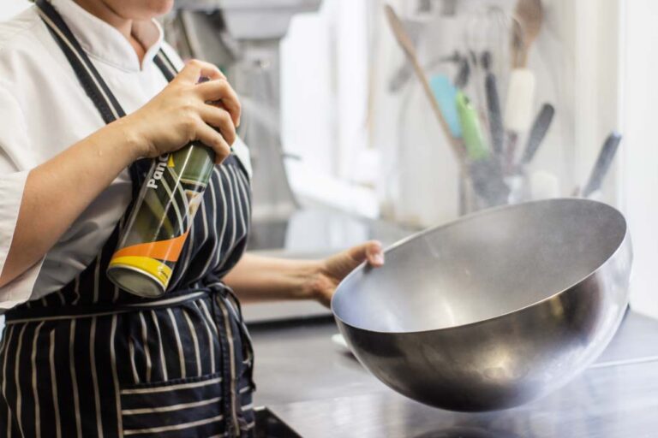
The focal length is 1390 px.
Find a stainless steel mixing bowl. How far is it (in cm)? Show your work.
Position in the image: (491, 304)
Edges: (352, 348), (630, 261)
Size in pixels = sqrt((630 - 352)**2 + (348 - 261)**2) = 291 px
True size ~ 37.0 cm
Distance from the camera = focal length * true size / size in pixels = 1390 * 37.0 / 291 = 176.7 cm
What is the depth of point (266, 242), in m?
2.760
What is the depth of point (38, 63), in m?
1.721
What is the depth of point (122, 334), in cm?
177.7
